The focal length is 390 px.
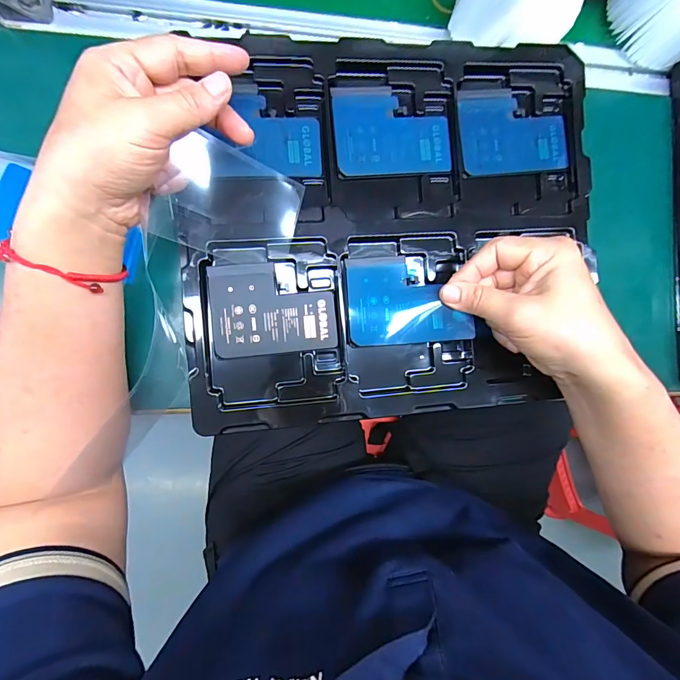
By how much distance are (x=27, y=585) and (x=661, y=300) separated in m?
0.56

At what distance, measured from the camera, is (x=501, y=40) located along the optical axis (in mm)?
339

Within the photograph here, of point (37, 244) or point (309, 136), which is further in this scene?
point (309, 136)

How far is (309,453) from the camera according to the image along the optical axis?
47.2 cm

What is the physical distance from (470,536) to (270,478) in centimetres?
22.9

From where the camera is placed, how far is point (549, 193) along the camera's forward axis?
31.6cm

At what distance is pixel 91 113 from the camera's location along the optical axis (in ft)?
0.63

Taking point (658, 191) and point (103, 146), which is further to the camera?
point (658, 191)

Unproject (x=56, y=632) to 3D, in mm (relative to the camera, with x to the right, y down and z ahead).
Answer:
(-146, 151, 202)

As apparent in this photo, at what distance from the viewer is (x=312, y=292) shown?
11.50 inches

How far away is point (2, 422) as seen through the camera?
0.779ft

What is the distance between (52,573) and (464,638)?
0.761 ft

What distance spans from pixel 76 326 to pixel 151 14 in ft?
0.90

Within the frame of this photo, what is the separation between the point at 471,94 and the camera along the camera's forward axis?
30.6cm

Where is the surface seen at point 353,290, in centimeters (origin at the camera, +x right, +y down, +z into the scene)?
(1.0, -3.7, 29.3)

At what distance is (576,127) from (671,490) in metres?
0.28

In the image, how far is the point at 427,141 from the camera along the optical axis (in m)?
0.30

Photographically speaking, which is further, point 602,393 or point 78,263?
point 602,393

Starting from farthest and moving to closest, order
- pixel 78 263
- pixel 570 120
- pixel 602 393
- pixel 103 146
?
pixel 570 120
pixel 602 393
pixel 78 263
pixel 103 146

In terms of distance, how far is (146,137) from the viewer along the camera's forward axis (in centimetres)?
19.8

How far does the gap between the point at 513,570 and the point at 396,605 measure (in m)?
0.08

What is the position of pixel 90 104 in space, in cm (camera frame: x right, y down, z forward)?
(-12.3, -11.6, 19.2)

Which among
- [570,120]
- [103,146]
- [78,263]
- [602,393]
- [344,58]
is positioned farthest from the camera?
[570,120]
